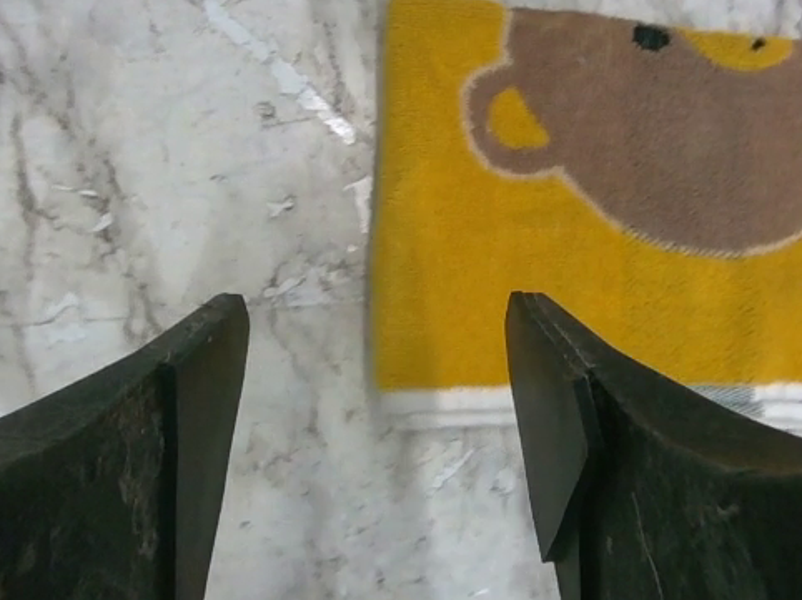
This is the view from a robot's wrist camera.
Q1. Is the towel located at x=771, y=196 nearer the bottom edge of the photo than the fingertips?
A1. no

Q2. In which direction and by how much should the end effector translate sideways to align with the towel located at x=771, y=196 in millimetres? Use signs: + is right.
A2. 129

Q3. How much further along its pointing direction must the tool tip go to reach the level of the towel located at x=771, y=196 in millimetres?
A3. 77

